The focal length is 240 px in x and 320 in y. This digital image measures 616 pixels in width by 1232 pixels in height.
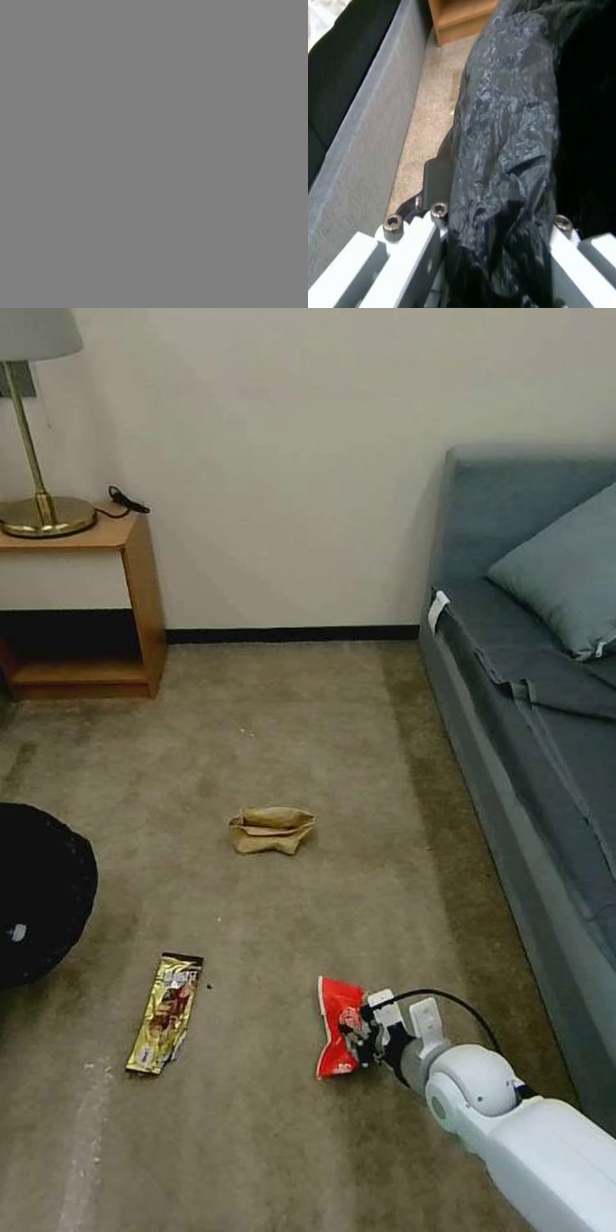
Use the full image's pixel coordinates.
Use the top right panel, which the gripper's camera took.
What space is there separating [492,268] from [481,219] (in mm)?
12

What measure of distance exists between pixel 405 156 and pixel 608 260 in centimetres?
62.9

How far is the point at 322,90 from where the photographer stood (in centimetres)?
42.6

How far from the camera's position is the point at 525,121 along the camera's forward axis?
90mm

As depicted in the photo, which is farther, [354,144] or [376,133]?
[376,133]

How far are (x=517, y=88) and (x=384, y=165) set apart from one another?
520 millimetres

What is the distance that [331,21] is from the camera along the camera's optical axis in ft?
1.309

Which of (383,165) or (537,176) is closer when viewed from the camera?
(537,176)

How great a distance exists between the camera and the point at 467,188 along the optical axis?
0.084 metres

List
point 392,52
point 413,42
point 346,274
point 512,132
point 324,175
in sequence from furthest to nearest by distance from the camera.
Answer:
point 413,42 > point 392,52 > point 324,175 > point 512,132 > point 346,274

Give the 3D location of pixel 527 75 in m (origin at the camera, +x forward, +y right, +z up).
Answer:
(0.098, 0.026, 0.024)

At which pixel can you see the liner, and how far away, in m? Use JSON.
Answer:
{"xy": [505, 141], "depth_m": 0.088}

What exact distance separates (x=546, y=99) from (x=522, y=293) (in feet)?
0.177

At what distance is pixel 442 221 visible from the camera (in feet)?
0.301

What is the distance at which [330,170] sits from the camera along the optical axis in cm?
40.3

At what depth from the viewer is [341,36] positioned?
0.497 meters

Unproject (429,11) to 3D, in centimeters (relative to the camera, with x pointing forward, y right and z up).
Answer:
(112.6, -16.0, 52.0)

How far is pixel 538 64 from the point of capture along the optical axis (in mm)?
101
